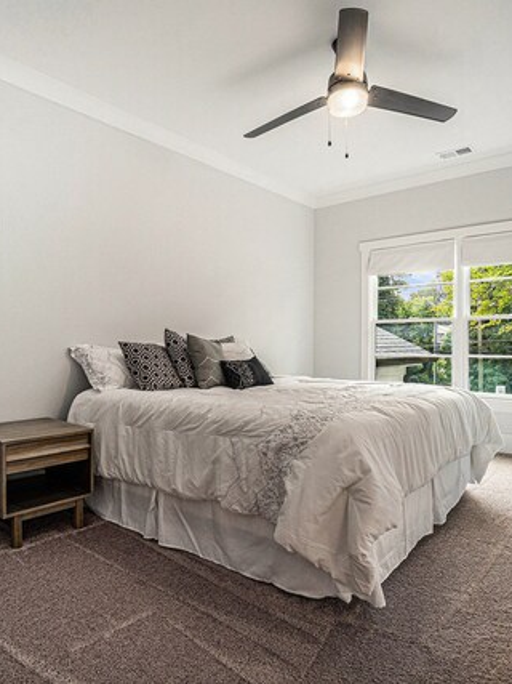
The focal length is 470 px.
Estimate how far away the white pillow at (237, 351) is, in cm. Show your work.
Opposite edges: (222, 353), (252, 349)
Actual size ≈ 24.7 cm
Size in the image = √((252 - 222)² + (353 - 349)²) = 30 px
Depth = focal length × actual size / size in the image = 470 × 24.7 / 30 = 387.0 cm
